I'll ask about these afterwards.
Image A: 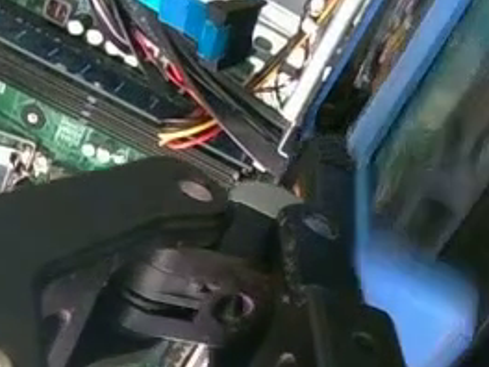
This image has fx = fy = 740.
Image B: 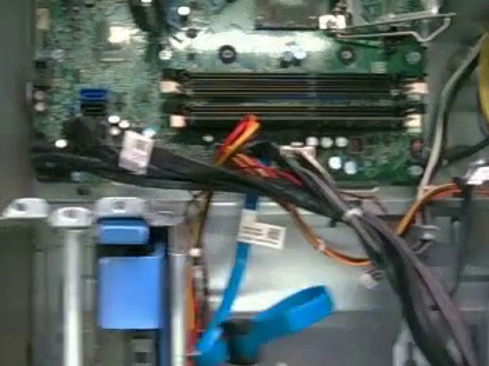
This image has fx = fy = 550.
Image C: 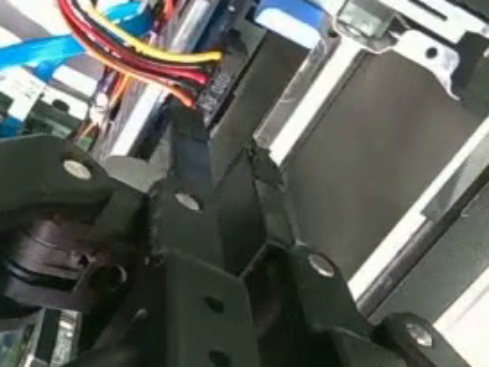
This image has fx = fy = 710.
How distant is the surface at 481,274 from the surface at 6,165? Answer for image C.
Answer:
Approximately 147 mm
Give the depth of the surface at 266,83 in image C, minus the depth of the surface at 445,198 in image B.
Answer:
-119 mm
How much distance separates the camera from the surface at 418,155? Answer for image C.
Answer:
Approximately 251 mm
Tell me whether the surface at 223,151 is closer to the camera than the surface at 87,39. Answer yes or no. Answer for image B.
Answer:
Yes
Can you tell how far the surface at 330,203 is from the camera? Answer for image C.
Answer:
Approximately 305 mm
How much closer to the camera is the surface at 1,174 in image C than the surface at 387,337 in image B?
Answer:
264 mm
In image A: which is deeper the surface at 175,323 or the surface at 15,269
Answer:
The surface at 175,323
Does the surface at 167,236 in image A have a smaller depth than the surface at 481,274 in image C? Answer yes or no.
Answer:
Yes
